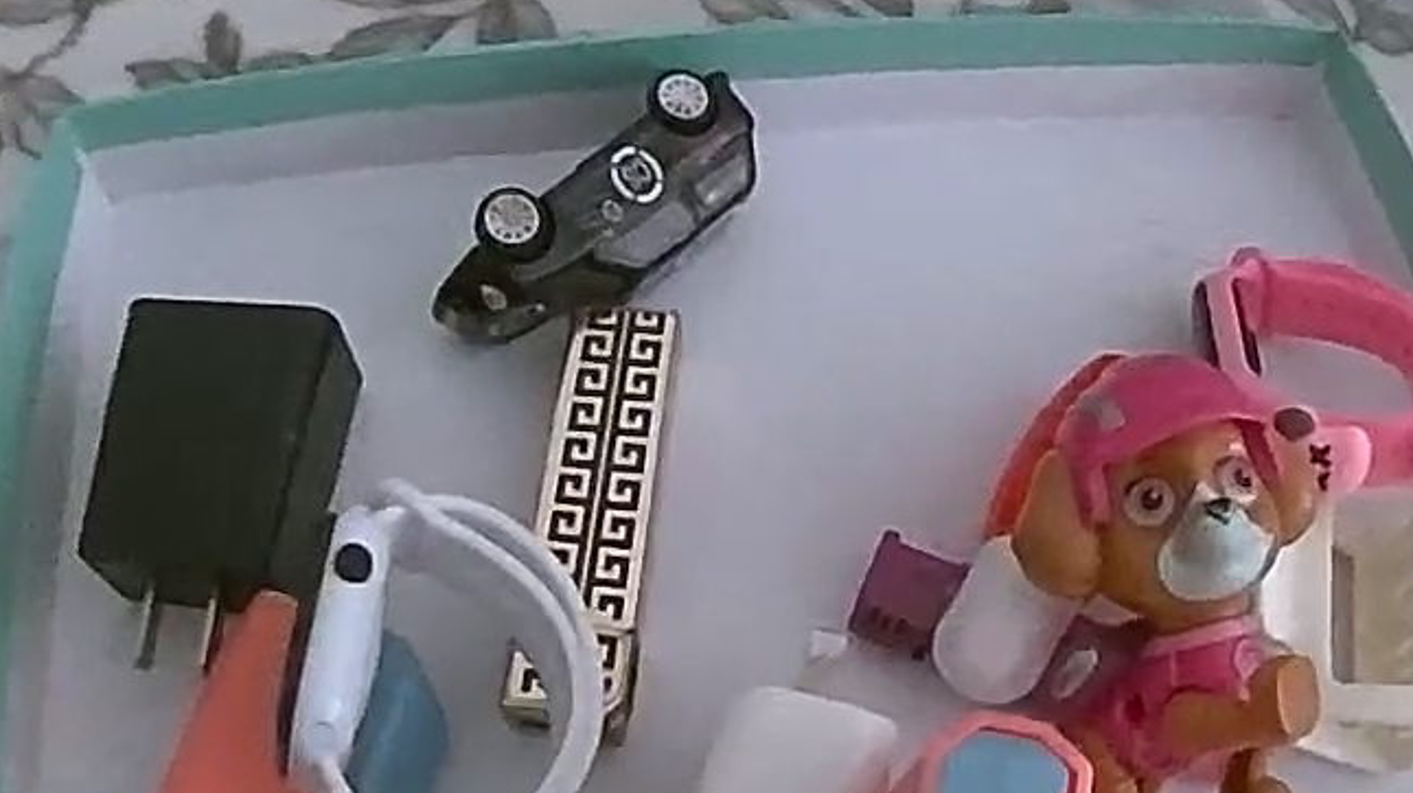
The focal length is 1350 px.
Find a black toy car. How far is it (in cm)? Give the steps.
Location: (605, 209)
Endpoints: (444, 326), (752, 115)
Span in the image = √((752 - 444)² + (326 - 115)²) = 373 px
Real span ≈ 7.3 cm
Depth = focal length × real span / span in the image = 1350 × 7.3 / 373 = 26.4 cm
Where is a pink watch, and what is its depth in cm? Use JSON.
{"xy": [1328, 347], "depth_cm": 26.8}
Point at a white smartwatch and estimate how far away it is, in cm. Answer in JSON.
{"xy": [430, 675], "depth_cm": 23.5}
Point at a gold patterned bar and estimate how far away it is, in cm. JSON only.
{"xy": [616, 478], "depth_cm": 23.5}
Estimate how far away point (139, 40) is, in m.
0.314
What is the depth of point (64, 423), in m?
0.254
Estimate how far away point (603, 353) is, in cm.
24.8
